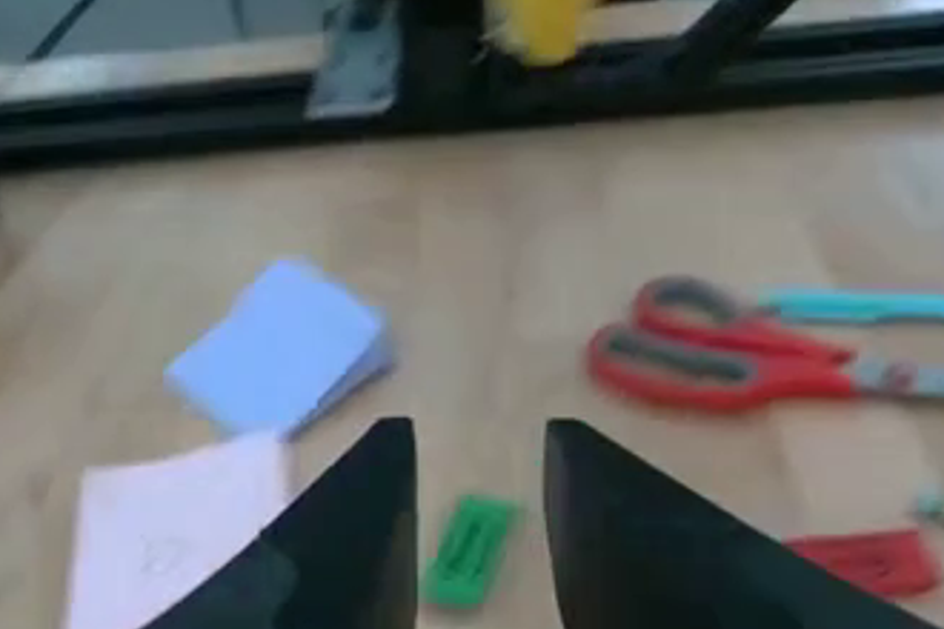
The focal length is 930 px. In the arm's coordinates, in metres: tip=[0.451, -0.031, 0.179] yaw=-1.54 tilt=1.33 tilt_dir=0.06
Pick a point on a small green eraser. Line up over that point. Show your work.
Small green eraser: at (473, 550)
Spot straight below the gripper: below the image
Error right in the image ≈ -0.006 m
Error up in the image ≈ 0.130 m
Image right, in the arm's axes = (cos(yaw), sin(yaw)) = (cos(-1.54), sin(-1.54)) = (0.031, -1.000)
Image up, in the arm's axes = (-sin(yaw), cos(yaw)) = (1.000, 0.031)
Move = error right · image right + error up · image up = -0.006 · (0.031, -1.000) + 0.130 · (1.000, 0.031) = (0.130, 0.010) m
Goal = tip + move = (0.451, -0.031) + (0.130, 0.010) = (0.581, -0.021) m
Length of the move = √(0.130² + 0.010²) = 0.130 m
Already lined up (within 0.02 m)? 0.130 ≥ 0.02, so no
